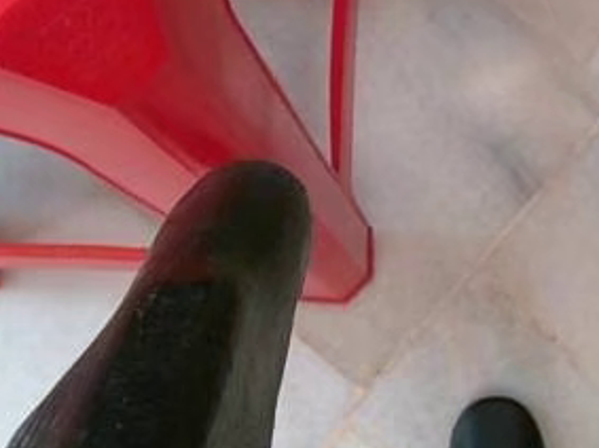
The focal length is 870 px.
Along the depth axis, the marble-tile floor at x=517, y=195 lies beyond the surface at x=216, y=203 by twenty-two inches.
The vector from the marble-tile floor at x=517, y=195 to the surface at x=85, y=227 has a length of thirteen inches.
As for the surface at x=111, y=233 and the surface at x=265, y=87, the farther away is the surface at x=111, y=233.
Compared with the surface at x=259, y=187, the surface at x=85, y=227 is farther from the lens by twenty-four inches.
